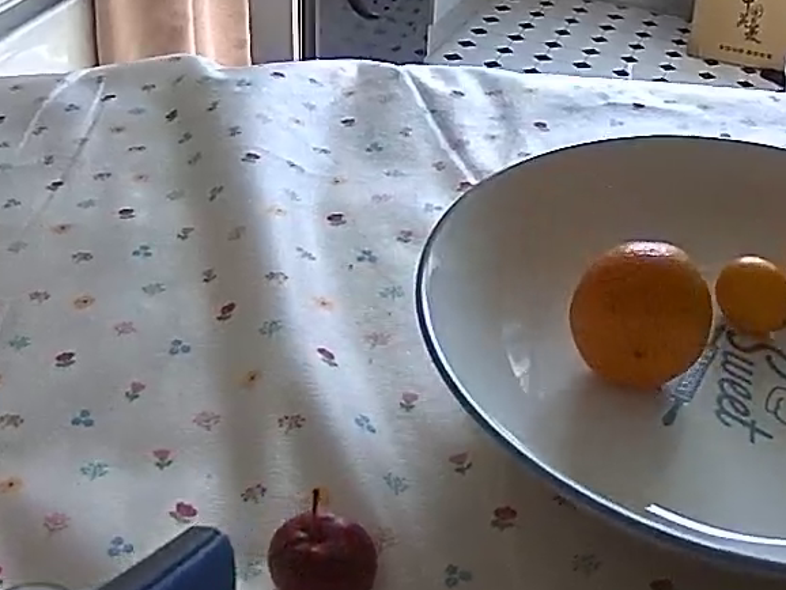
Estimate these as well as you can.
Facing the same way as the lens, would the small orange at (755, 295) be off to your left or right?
right
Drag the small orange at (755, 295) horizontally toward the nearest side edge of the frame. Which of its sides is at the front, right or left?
right
